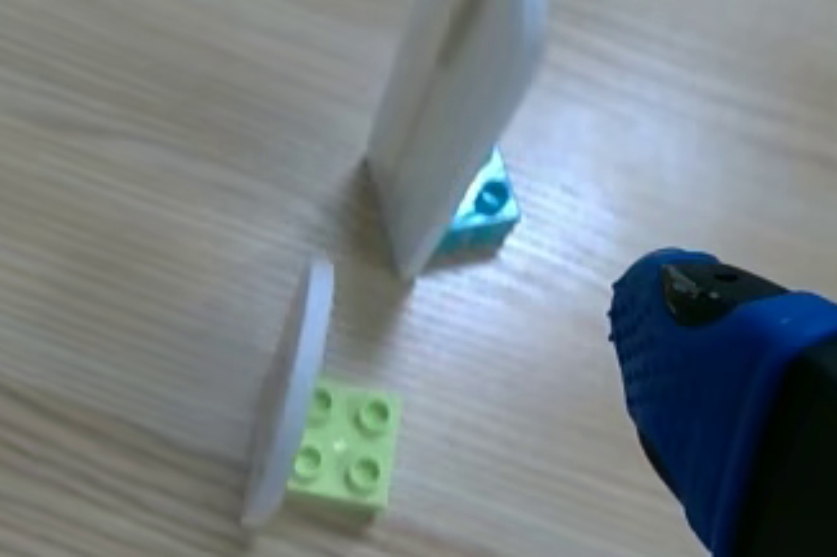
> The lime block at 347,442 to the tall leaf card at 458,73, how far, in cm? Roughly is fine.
About 11 cm apart.
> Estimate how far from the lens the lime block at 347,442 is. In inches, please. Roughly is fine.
About 12 in.
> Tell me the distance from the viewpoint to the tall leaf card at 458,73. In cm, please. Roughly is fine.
It's 25 cm away.
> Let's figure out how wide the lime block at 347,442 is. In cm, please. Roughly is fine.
roughly 3 cm
